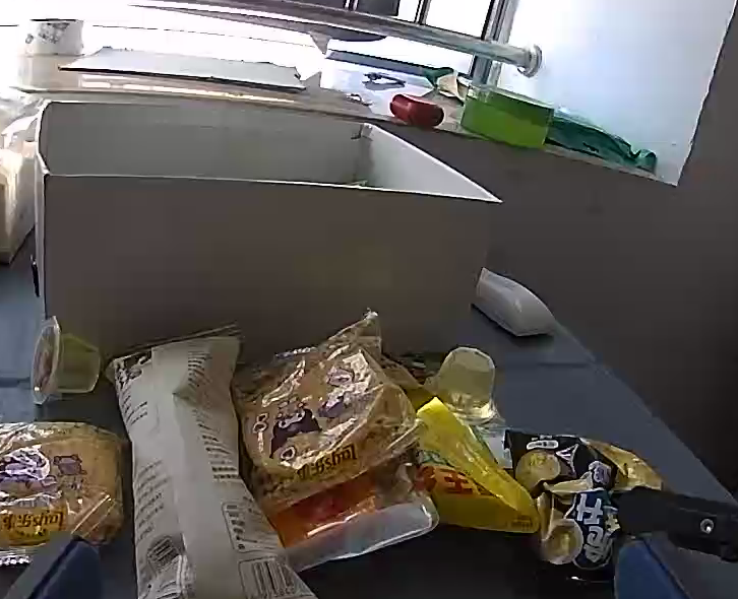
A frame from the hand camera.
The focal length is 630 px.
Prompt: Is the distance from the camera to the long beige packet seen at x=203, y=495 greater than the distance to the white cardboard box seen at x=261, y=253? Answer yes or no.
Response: no

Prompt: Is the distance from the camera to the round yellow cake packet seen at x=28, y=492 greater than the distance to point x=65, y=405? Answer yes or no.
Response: no

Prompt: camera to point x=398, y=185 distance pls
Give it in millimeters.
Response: about 514 millimeters

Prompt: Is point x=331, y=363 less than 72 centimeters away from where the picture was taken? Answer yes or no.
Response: yes

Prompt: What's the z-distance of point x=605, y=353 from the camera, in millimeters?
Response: about 873 millimeters

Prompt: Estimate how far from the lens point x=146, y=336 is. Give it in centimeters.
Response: about 34.3 centimeters

